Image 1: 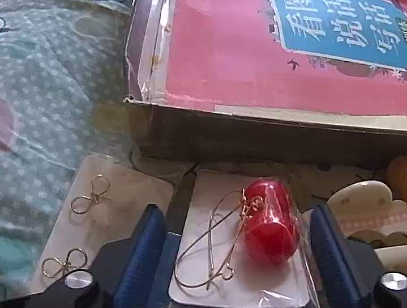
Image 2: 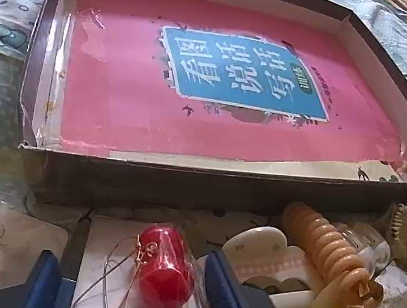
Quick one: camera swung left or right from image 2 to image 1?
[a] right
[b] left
b

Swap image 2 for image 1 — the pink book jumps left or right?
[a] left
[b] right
b

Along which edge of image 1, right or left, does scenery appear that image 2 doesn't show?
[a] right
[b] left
b

